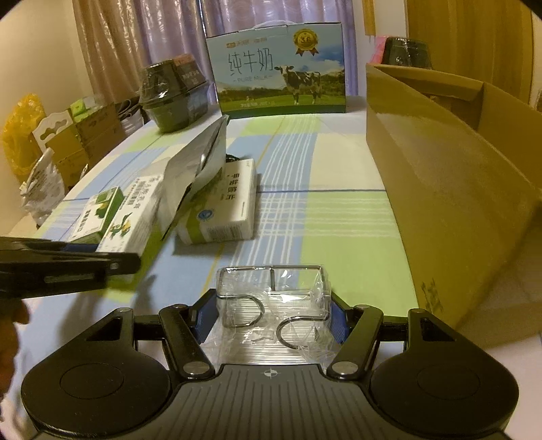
In this picture, how far from the camera is the counter near 338,216?
[a] 24.9 cm [b] 42.6 cm
Answer: a
The spot at pixel 88,80 — depth?
[a] 267.5 cm [b] 126.8 cm [c] 28.5 cm [d] 60.1 cm
Answer: b
Tell me if the spot at pixel 330,214 is nearer to the camera than 10 cm.
[a] No [b] Yes
Answer: a
How much distance separates the camera from the cardboard box near 458,189?
[a] 10.2 cm [b] 6.7 cm
Answer: a
how far away is the spot at pixel 401,192 from the camera in this shot
[a] 13.6 cm [b] 45.5 cm [c] 20.4 cm [d] 30.4 cm
Answer: c
depth from camera for the spot at pixel 440,330
[a] 6.8 cm [b] 3.8 cm
Answer: a
Which object has the greater depth, the spot at pixel 172,133 or the spot at pixel 431,105?
[a] the spot at pixel 431,105 [b] the spot at pixel 172,133
Answer: b
